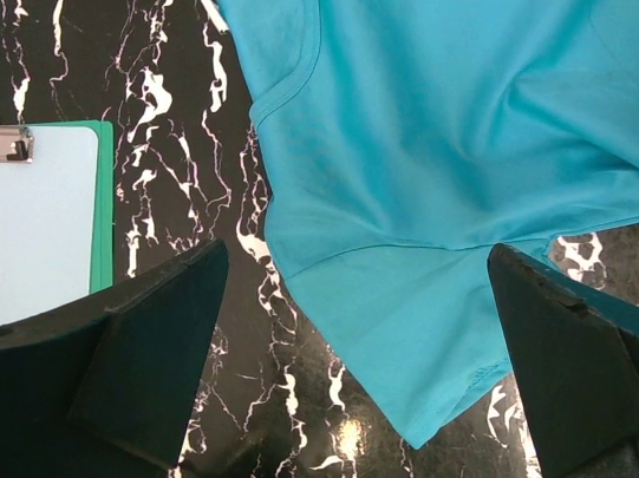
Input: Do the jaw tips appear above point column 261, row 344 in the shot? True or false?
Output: true
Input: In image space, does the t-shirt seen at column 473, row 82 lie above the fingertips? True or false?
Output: true
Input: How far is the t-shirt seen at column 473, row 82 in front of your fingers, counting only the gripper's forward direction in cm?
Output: 16.7
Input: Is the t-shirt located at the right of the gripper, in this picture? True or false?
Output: true
